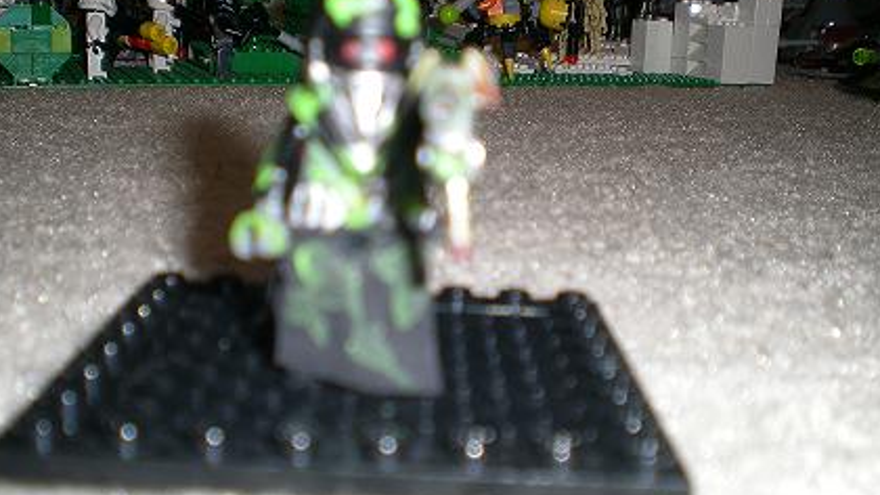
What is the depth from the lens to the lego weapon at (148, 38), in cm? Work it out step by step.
Edge pixels: (117, 39), (178, 52)
Physical size across the line of sight ≈ 2.7 cm
Size in pixels = √((178 − 117)² + (52 − 39)²) = 62 px
Focal length ≈ 1130 px
Distance from the camera = focal length × physical size ÷ size in pixels = 1130 × 2.7 ÷ 62 = 49.2 cm
